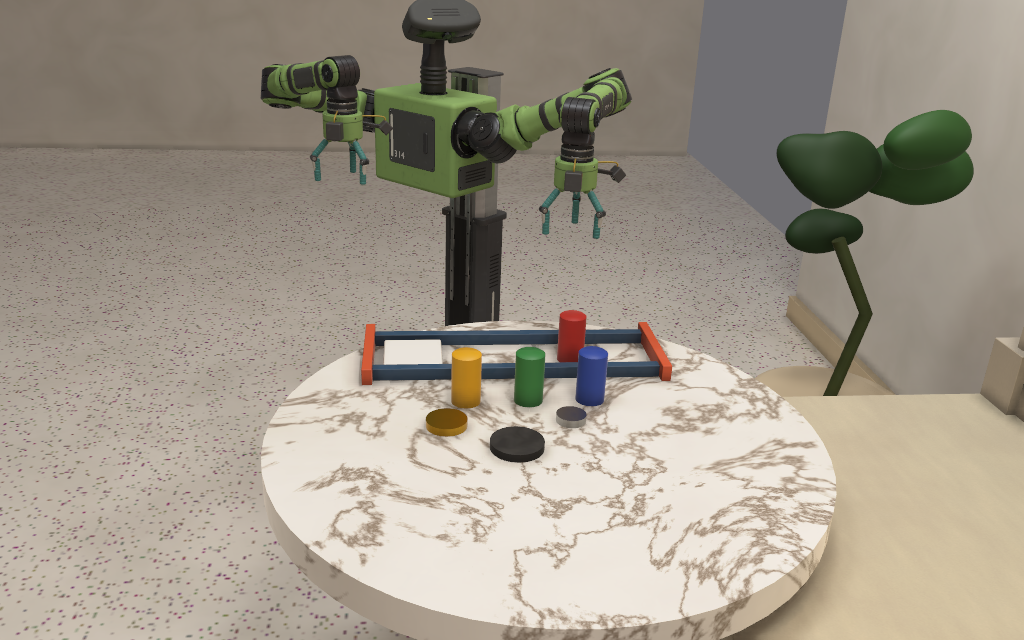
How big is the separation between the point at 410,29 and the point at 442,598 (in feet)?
4.42

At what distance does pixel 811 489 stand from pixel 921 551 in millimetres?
221

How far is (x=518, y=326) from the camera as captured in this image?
2.07 meters

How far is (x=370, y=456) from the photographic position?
1.55 m

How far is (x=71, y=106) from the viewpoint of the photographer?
6373 mm

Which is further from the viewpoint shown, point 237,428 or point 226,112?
point 226,112

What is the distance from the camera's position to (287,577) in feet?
7.87

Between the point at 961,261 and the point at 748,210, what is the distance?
9.397 ft

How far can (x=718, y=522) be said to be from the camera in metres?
1.42

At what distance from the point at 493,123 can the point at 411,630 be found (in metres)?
1.21

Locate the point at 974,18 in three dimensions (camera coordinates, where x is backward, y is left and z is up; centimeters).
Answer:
(-279.9, -141.9, 92.5)

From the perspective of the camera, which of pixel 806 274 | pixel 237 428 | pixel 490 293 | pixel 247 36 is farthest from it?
pixel 247 36

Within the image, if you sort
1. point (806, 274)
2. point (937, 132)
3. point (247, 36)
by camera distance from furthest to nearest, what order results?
point (247, 36) → point (806, 274) → point (937, 132)

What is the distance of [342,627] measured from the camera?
7.344 feet

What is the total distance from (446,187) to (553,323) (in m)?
0.42

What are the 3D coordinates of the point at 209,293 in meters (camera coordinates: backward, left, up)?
(-4.143, 1.374, 0.120)

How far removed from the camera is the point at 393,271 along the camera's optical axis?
4486 millimetres

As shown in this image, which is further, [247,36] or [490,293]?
[247,36]

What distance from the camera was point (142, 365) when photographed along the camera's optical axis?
3.47m

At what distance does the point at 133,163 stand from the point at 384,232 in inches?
88.67

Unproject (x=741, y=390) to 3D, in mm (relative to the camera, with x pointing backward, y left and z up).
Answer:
(-1826, -459, -141)

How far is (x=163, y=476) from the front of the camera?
280.2 centimetres

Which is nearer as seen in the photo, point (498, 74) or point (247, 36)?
point (498, 74)
